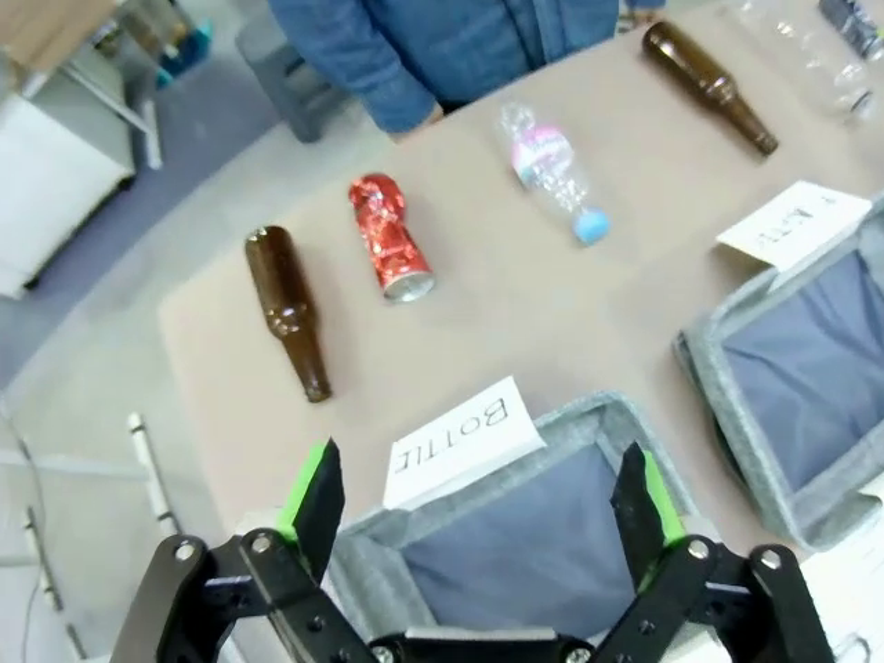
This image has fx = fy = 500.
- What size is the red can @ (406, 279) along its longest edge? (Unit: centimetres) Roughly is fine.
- Approximately 14 centimetres.
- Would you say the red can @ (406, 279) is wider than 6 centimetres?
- No.
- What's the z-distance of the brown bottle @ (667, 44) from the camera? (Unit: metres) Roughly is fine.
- It's about 0.45 metres away.
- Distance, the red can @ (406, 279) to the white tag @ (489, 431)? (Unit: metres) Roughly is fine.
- Close to 0.17 metres.
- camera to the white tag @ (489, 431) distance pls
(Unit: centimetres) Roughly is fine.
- Depth: 38 centimetres.
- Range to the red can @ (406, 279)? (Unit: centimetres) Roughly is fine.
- Depth: 47 centimetres.
